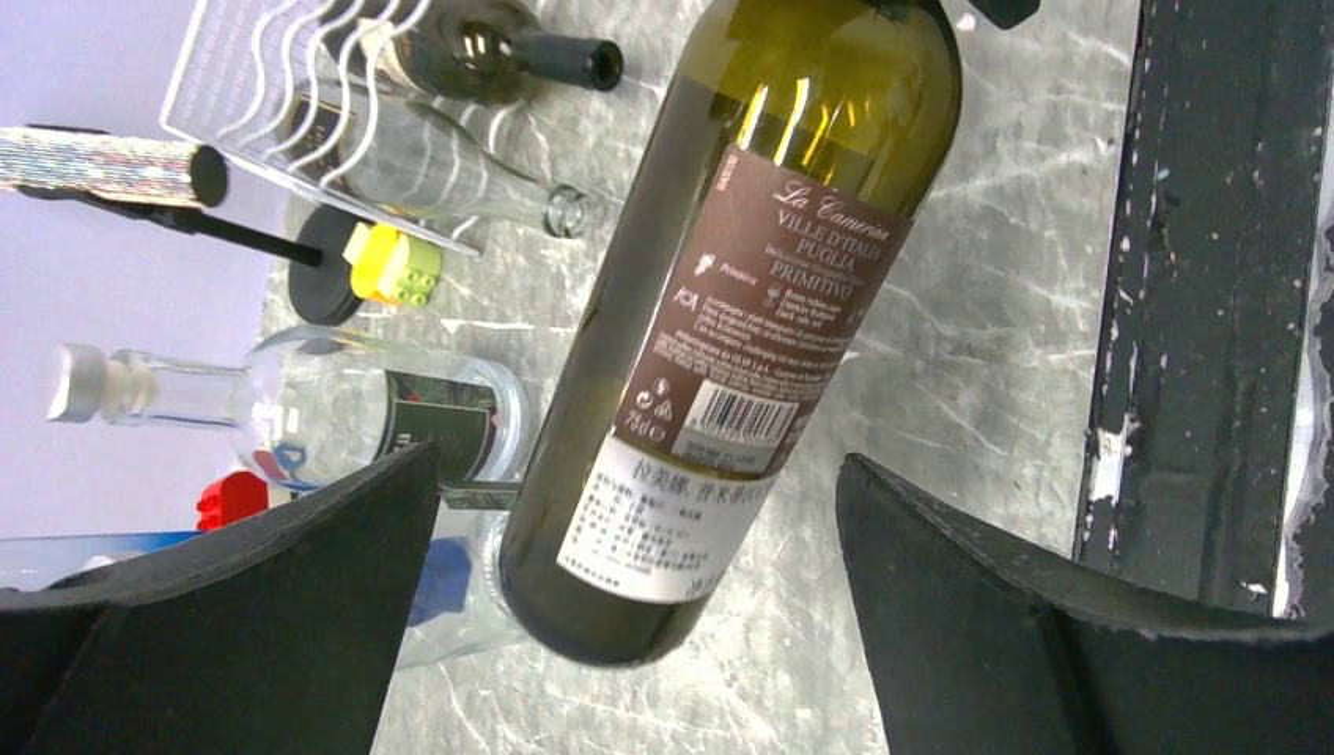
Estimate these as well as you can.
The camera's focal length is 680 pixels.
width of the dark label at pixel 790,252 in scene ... 2.0 inches
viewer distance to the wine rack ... 24.2 inches
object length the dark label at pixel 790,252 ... 3.0 inches
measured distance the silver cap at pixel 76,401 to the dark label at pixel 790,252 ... 11.6 inches
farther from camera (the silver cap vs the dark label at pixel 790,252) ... The silver cap
